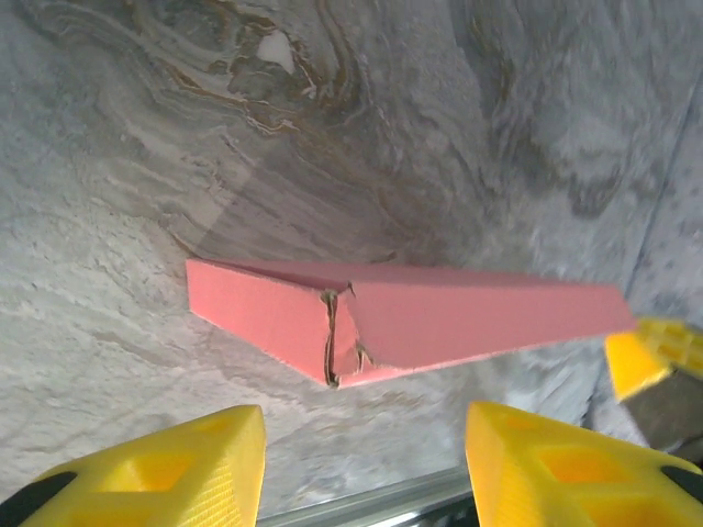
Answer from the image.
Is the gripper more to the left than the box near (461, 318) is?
yes

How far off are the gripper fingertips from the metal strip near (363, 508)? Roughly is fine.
around 0.33 m

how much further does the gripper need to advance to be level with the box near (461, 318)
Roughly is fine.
around 0.07 m

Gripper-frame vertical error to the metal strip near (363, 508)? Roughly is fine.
0.28 m down

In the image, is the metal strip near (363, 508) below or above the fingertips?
below

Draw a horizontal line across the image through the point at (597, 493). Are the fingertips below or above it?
above

